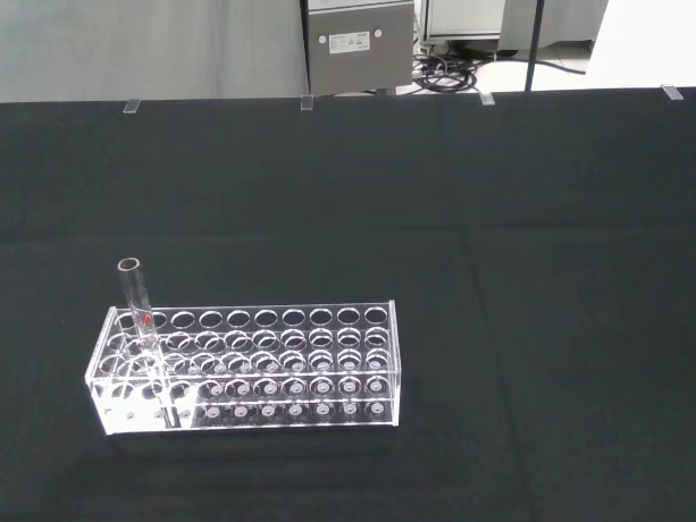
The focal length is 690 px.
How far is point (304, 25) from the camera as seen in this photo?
200.7cm

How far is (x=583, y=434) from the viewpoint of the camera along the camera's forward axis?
59.1 centimetres

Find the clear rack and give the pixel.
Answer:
[278, 365]

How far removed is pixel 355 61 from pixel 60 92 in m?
0.863

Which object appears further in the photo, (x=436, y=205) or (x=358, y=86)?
(x=358, y=86)

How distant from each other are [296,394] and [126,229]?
0.340 metres

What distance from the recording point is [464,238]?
793 mm

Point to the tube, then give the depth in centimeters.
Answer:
[134, 308], 55.4 centimeters

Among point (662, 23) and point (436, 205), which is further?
point (662, 23)

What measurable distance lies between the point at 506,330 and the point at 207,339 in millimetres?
289

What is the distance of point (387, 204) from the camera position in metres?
0.844

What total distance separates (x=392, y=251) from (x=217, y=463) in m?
0.313

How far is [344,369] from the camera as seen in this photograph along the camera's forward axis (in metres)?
0.597

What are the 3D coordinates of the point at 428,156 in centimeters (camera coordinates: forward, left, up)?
(92.7, -10.8, 14.1)

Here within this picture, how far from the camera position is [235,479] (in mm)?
561

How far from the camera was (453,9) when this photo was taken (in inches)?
98.42

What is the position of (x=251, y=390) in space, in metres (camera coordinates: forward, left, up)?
(0.604, 0.084, -0.113)

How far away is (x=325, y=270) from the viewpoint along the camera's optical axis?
753 millimetres
